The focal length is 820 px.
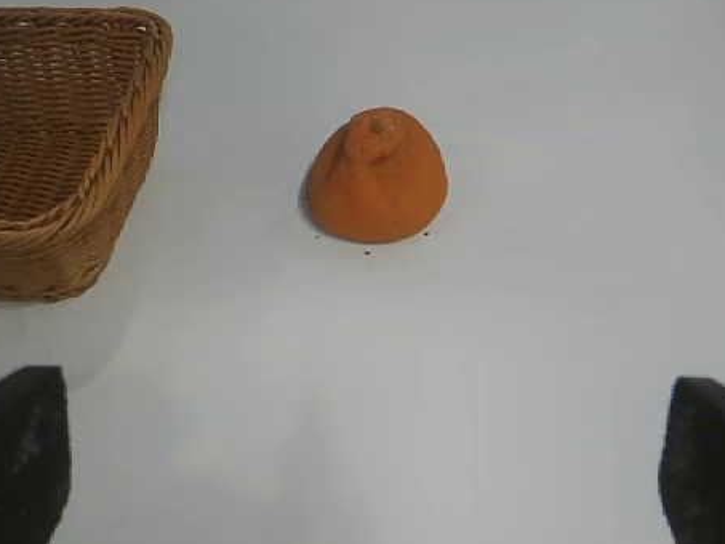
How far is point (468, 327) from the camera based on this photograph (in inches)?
16.92

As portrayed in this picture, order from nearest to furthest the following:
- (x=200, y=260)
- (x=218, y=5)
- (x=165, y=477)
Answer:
(x=165, y=477), (x=200, y=260), (x=218, y=5)

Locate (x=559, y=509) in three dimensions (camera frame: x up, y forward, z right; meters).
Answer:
(-0.102, 0.364, 0.085)

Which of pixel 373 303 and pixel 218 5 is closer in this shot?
pixel 373 303

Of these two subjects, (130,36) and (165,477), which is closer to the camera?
(165,477)

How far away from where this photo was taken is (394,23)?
62.7 centimetres

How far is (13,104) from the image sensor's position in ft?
1.741

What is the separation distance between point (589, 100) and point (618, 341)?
20.5 cm

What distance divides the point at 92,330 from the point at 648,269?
301 mm

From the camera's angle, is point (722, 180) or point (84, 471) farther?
point (722, 180)

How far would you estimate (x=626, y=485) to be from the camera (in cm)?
37.1

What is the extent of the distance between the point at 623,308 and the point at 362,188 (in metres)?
0.152

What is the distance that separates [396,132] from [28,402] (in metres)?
0.349

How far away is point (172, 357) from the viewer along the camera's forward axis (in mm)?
422

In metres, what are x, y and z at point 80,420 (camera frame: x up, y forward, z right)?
(-0.070, 0.399, -0.134)

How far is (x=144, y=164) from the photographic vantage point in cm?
48.6

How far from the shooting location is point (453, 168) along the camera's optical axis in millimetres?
512

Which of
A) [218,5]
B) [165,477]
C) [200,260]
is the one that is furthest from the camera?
[218,5]

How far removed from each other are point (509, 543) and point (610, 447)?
6.8 centimetres

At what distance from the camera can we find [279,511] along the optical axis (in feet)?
1.201

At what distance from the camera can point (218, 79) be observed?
1.908 feet

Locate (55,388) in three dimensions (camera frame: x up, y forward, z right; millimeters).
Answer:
(-16, 117, -43)
